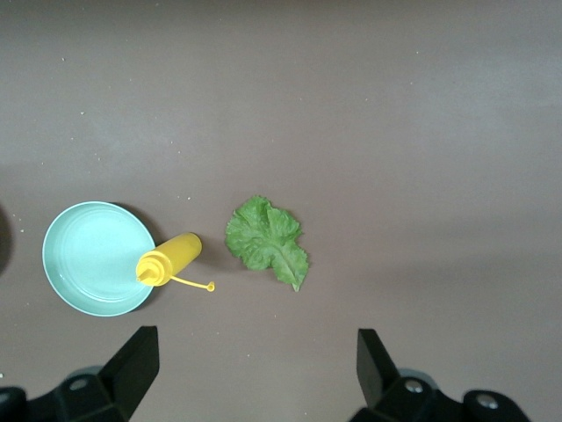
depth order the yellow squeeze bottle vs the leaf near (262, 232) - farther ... The leaf.
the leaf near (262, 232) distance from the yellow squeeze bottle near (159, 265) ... 180 mm.
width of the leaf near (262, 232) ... 139 mm.
